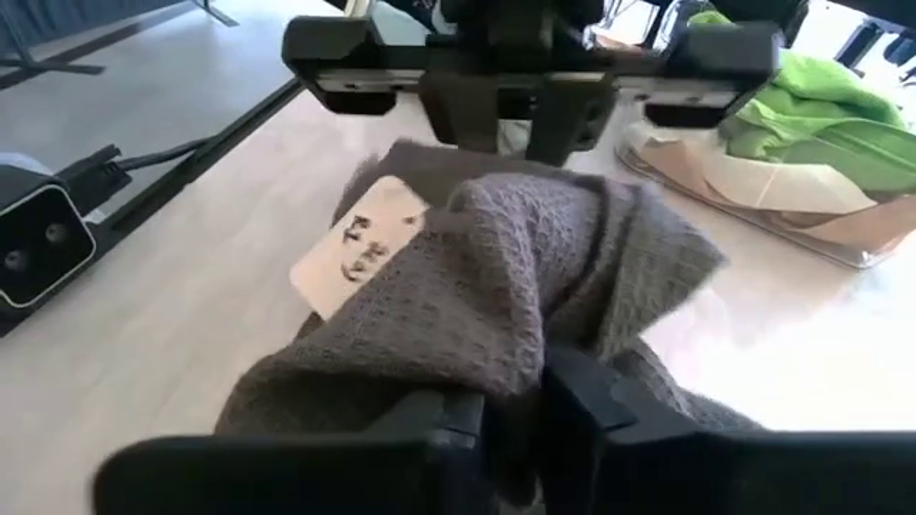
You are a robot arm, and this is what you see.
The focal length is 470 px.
Someone sharing the camera's viewpoint is told to glance toward the lime green towel @ (816, 119). With 12 o'clock straight ahead, should they glance nearer 9 o'clock or 3 o'clock? Answer: 3 o'clock
For the longest reach from an image edge to the lime green towel @ (816, 119), should the arm enter from the right or left edge? Answer: left
